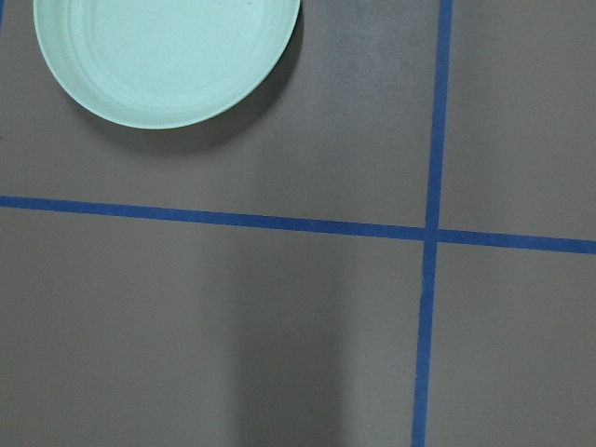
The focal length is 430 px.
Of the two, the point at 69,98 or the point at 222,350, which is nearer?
the point at 222,350

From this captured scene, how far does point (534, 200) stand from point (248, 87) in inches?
9.33

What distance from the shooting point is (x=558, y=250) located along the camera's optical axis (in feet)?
1.060

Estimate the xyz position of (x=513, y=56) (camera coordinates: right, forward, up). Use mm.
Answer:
(168, 336, 130)

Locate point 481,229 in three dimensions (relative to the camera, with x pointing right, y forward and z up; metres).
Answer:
(0.141, 0.331, -0.006)

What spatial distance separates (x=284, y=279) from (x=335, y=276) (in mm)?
41

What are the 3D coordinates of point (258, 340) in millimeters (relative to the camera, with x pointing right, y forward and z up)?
(-33, 348, -96)

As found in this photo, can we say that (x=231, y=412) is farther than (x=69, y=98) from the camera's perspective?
No

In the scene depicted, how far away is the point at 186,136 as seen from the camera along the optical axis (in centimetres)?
36.7

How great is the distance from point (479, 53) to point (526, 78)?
1.62 inches

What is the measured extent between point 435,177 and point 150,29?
27.3 centimetres

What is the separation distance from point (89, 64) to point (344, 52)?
0.718ft

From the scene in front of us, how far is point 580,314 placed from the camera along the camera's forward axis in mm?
318

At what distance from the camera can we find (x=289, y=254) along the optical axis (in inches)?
13.75

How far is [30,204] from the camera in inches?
14.99

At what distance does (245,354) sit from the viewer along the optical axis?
1.145 feet

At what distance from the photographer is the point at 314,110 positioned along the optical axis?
35.4 centimetres

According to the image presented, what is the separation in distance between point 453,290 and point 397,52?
0.637 feet

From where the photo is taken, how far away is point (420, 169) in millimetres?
340

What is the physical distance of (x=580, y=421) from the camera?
31.4 cm
